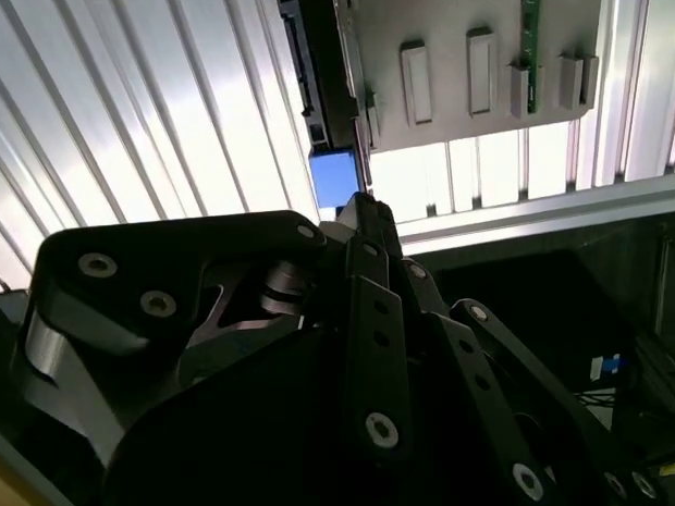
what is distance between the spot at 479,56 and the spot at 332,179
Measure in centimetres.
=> 17.5
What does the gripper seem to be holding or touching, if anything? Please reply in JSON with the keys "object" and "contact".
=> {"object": "a flat blue piece next to a dark part", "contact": "at or very near the fingertips, but a firm grip can't be confirmed"}
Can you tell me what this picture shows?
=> A black, jointed robot gripper reaches toward a blue piece beside a dark part and a grey panel with raised slots and a green strip, all over a bright ribbed metal surface.
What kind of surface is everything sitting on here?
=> It is a shiny, silvery metal surface with long parallel grooves.
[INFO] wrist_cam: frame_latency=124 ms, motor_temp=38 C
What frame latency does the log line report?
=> The log line reports a frame latency of 124 ms.
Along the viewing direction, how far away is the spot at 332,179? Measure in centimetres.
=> 19.8
